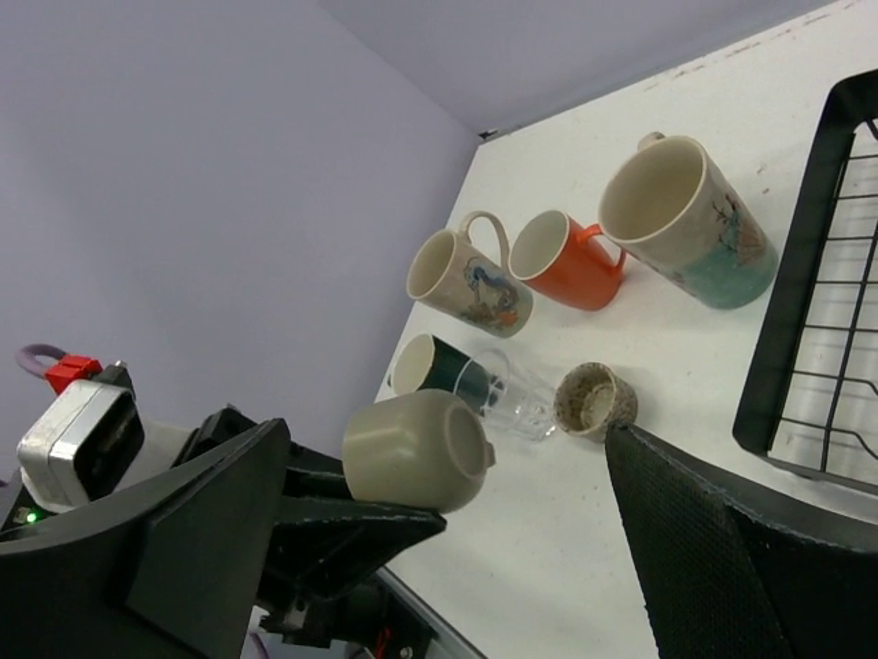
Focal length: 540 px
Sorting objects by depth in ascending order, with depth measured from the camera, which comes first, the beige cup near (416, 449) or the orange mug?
the beige cup
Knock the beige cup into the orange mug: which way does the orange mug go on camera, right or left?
right
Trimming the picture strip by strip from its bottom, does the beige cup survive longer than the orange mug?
no
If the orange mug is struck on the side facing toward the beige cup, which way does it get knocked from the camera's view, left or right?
right
